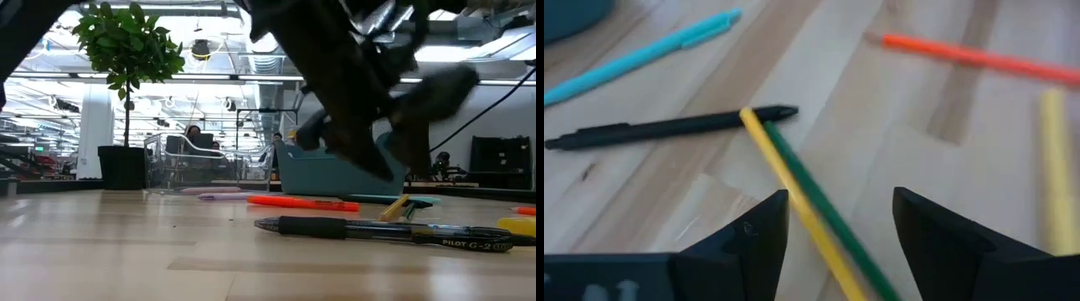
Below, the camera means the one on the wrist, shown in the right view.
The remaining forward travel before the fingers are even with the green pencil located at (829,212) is 1 inch.
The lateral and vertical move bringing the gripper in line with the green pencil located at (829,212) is 0 inches left and 1 inch down.
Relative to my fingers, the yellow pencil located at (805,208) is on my left.
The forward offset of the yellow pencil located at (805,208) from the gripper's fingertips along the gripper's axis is 1 inch.
